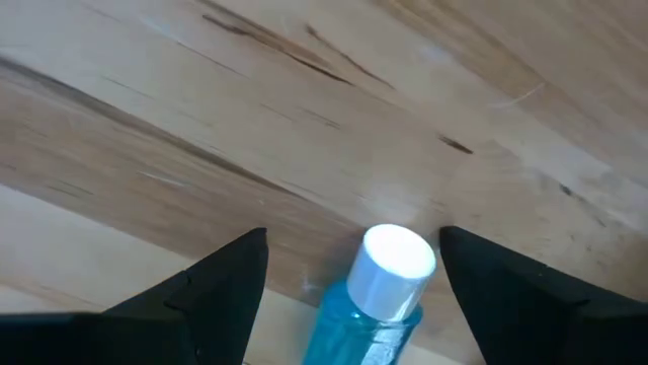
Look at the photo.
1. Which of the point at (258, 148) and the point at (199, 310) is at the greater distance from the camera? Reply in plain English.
Of the point at (258, 148) and the point at (199, 310), the one farther from the camera is the point at (258, 148).
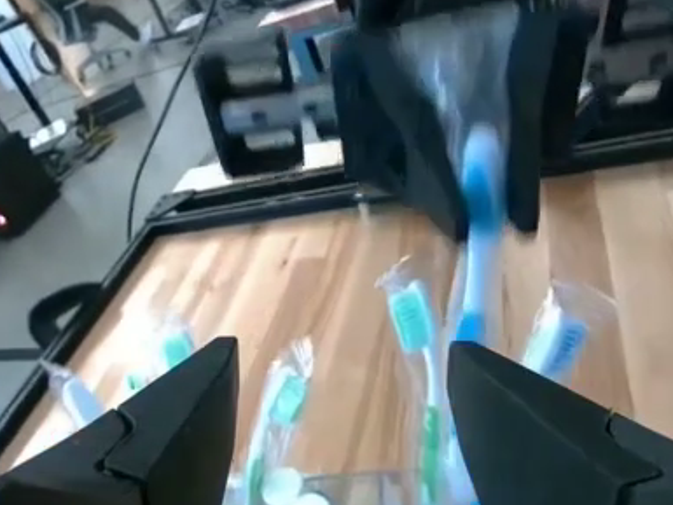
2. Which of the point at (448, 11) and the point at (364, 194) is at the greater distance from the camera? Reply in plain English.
Of the point at (448, 11) and the point at (364, 194), the one farther from the camera is the point at (364, 194).
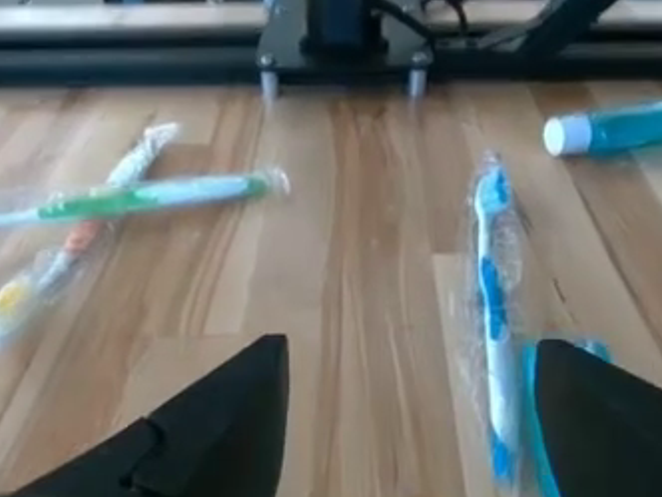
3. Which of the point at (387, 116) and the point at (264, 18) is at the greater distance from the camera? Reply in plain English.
Of the point at (387, 116) and the point at (264, 18), the one farther from the camera is the point at (264, 18).
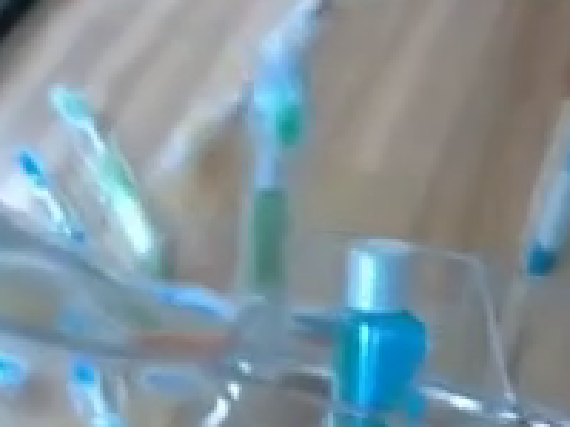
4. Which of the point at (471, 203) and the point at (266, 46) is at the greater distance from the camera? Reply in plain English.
Of the point at (471, 203) and the point at (266, 46), the one farther from the camera is the point at (266, 46).
